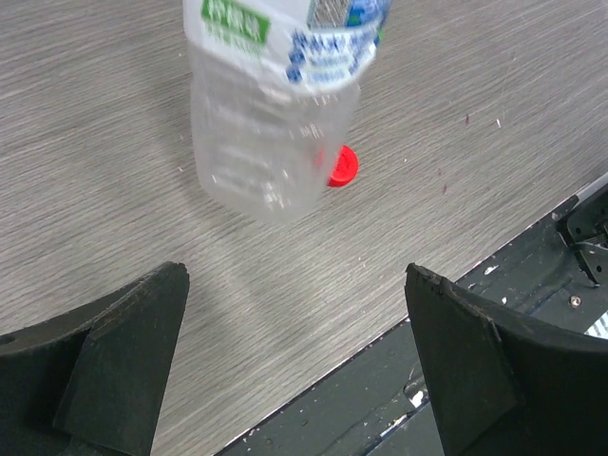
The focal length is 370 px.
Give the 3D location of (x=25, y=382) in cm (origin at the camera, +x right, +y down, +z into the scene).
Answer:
(-4.7, 2.5, 6.1)

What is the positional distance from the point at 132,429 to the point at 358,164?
23.6 cm

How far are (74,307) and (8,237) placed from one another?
56mm

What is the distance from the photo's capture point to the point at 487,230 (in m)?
0.320

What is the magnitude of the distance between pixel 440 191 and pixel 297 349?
17.3 cm

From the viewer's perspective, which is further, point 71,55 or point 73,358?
point 71,55

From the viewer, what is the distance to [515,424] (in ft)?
0.246

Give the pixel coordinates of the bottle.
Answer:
[271, 123]

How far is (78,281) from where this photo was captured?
22.5 cm

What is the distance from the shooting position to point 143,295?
4.30 inches

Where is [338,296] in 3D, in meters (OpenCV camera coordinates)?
(0.025, 0.049, 0.272)

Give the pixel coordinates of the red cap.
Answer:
(343, 166)

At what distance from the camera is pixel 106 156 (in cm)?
24.1

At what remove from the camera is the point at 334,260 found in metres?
0.275

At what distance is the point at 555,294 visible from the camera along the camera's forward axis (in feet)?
1.081

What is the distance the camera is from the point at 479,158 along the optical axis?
0.329m

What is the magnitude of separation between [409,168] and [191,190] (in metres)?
0.173

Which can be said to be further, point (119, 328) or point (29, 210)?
point (29, 210)
